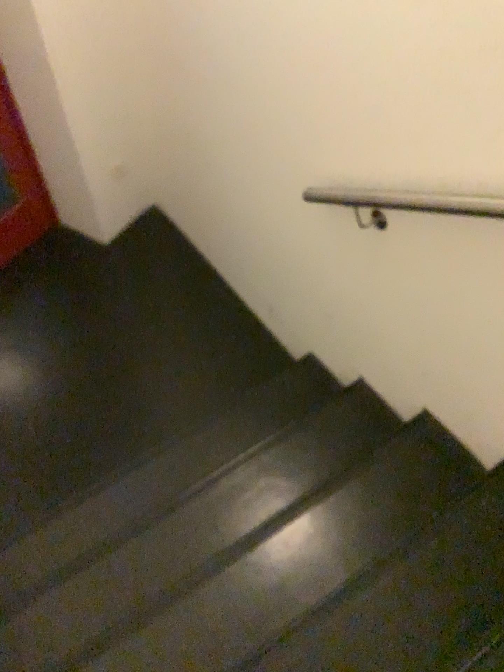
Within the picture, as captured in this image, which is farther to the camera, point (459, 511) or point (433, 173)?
point (459, 511)

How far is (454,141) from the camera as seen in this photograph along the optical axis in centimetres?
118

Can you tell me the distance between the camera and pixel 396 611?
1.30 meters

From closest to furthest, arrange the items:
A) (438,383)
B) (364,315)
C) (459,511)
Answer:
1. (459,511)
2. (438,383)
3. (364,315)

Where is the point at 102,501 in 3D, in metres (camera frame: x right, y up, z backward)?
(-0.52, -0.60, -1.98)

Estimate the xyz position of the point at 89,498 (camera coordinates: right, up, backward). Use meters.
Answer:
(-0.57, -0.60, -2.01)

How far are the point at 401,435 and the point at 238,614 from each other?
0.71 meters

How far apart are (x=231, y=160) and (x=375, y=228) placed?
30.1 inches

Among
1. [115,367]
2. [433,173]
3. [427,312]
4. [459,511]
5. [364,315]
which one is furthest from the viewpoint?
[115,367]

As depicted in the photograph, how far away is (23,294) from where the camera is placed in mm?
2764

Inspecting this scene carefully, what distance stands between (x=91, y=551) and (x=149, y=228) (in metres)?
1.74

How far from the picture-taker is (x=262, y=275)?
7.78 ft

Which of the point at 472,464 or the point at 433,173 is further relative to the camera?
the point at 472,464

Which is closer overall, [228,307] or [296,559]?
[296,559]

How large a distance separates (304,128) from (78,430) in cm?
148

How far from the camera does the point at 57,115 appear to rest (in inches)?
94.3

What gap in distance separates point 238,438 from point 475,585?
95 cm

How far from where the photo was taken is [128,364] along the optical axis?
8.22 ft

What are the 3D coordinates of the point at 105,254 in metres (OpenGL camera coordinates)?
(-0.75, 0.38, -2.91)

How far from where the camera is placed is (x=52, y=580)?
5.61 feet

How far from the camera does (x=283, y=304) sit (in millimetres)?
2332

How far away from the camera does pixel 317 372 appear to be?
7.40 feet

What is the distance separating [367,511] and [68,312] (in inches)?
67.9
